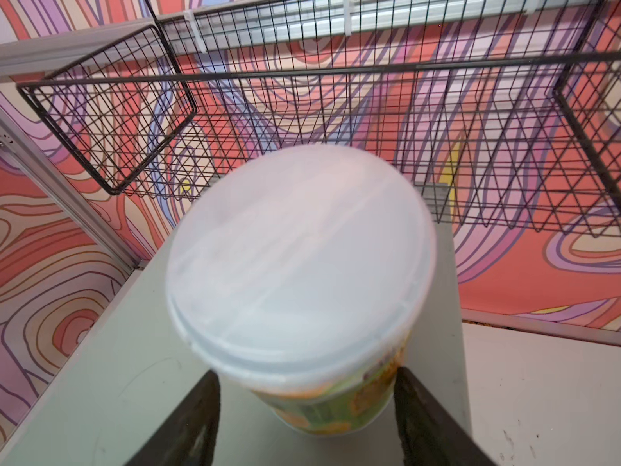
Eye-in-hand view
* **the point at [333, 19] depth:** 22.4 cm
* **nearest to cam (the point at [480, 294]|the yellow-orange can located at [299, 263]):** The yellow-orange can located at [299, 263]
* **deeper of the point at [159, 106] and the point at [162, 247]:** The point at [159, 106]
* **depth at the point at [276, 84]:** 32.3 cm
* **nearer the camera, the point at [285, 95] or the point at [410, 198]:** The point at [410, 198]
* **Euclidean the yellow-orange can located at [299, 263]–the point at [410, 198]:** 3.7 cm
